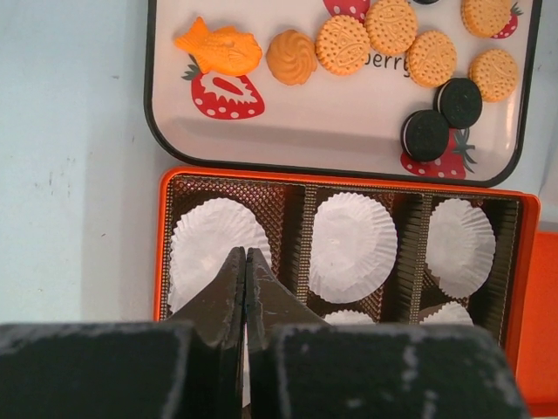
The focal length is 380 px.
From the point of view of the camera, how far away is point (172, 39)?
0.27 meters

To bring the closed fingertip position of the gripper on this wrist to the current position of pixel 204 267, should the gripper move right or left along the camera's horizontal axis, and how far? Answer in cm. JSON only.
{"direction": "left", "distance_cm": 4.8}

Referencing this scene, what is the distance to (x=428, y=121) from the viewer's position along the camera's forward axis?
34.5 cm

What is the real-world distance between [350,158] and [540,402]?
1.240 feet

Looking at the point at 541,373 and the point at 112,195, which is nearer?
the point at 112,195

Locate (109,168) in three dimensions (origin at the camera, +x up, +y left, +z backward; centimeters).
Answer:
(3.0, 12.7, -27.1)

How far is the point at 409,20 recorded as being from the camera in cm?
33.0

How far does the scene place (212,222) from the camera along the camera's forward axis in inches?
11.58

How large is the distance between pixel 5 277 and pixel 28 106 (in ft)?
0.40

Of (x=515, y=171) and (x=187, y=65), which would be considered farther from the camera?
(x=515, y=171)

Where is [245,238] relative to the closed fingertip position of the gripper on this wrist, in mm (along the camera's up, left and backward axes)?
(-5, 15, -153)

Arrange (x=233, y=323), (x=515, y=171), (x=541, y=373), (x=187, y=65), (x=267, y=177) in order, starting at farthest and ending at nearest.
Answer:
(x=541, y=373), (x=515, y=171), (x=187, y=65), (x=267, y=177), (x=233, y=323)

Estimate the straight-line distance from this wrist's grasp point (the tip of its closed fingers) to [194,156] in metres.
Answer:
0.16

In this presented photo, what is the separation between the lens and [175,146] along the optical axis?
27.9cm

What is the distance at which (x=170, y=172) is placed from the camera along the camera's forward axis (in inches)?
9.23

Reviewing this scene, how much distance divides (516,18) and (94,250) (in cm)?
43.4

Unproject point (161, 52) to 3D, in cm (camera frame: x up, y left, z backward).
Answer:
(11.5, 8.7, -27.0)

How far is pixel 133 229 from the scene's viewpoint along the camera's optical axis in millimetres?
282

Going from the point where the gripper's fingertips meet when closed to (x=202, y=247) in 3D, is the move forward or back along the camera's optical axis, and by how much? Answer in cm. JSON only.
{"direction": "forward", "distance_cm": 14.8}

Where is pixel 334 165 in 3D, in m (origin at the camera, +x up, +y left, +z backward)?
(0.038, -0.047, -0.330)

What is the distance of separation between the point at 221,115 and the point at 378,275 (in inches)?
7.65

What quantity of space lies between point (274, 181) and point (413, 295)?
0.16m

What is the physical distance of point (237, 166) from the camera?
296 mm

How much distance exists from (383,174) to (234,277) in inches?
10.11

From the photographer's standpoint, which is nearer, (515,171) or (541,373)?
(515,171)

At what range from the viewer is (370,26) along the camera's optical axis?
32.0cm

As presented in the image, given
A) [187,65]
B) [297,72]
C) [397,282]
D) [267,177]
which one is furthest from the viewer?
[397,282]
